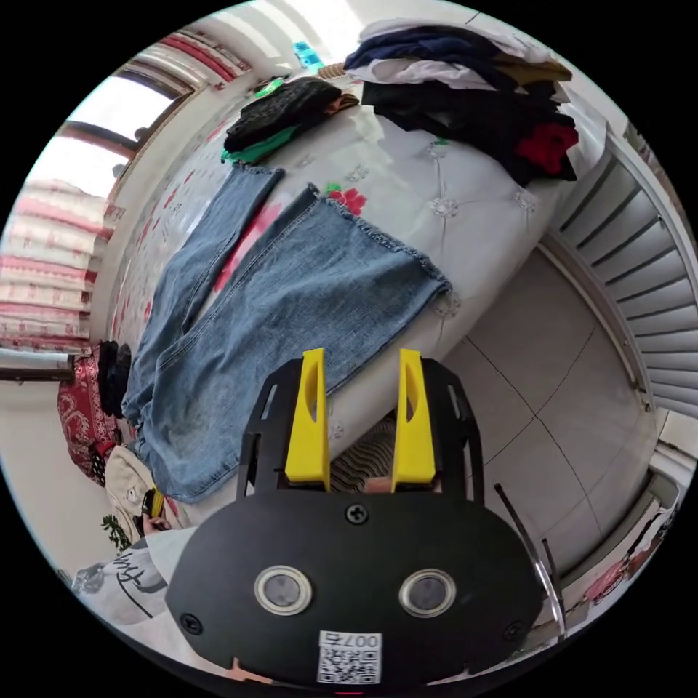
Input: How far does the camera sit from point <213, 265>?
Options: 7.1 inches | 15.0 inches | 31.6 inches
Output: 15.0 inches
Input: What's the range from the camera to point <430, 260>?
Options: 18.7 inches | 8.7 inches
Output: 8.7 inches
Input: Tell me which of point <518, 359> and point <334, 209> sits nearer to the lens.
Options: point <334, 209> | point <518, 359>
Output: point <334, 209>
